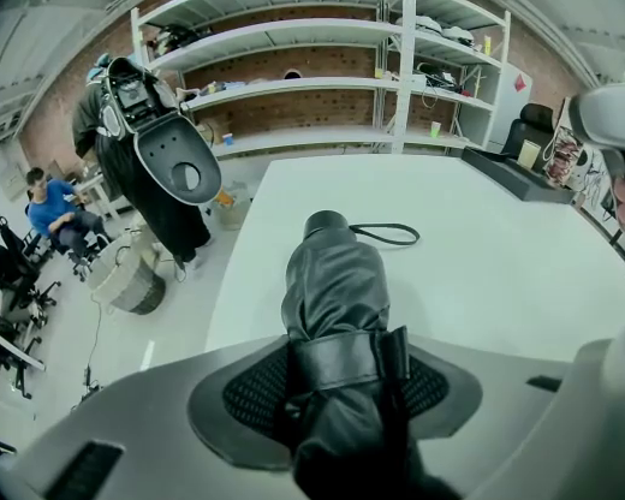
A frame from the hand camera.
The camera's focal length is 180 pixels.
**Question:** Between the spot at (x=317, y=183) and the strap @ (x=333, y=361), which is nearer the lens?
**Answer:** the strap @ (x=333, y=361)

